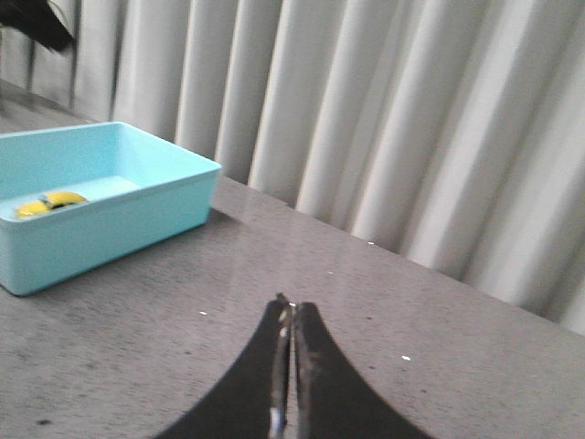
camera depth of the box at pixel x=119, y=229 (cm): 56.3
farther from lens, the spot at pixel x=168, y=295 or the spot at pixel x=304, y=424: spot at pixel x=168, y=295
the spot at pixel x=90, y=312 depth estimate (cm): 49.3
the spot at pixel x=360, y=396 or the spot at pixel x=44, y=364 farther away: spot at pixel x=44, y=364
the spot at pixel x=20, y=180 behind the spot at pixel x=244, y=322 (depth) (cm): 13.8
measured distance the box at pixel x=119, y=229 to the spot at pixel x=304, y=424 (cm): 54.7
